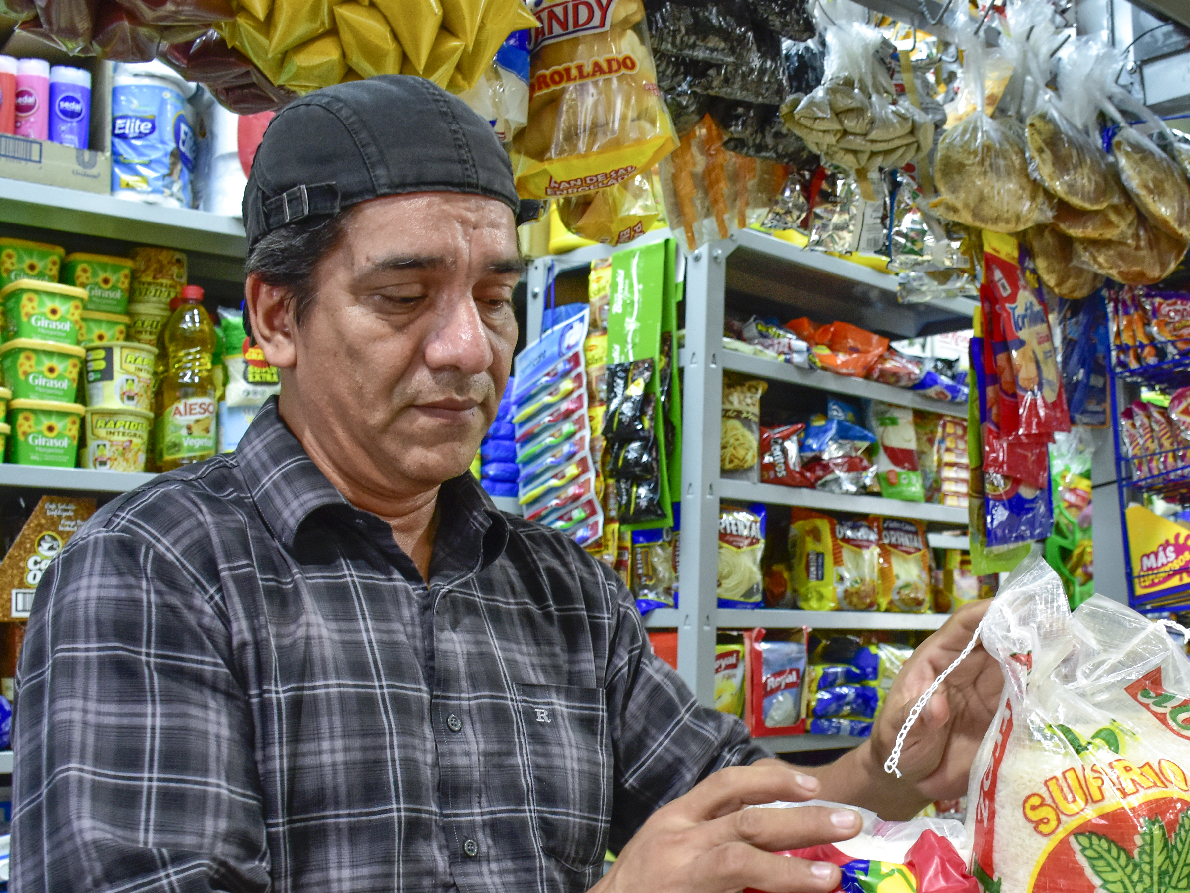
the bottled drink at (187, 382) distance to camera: 238 cm.
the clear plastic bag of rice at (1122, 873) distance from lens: 105 cm.
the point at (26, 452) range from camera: 222 cm.
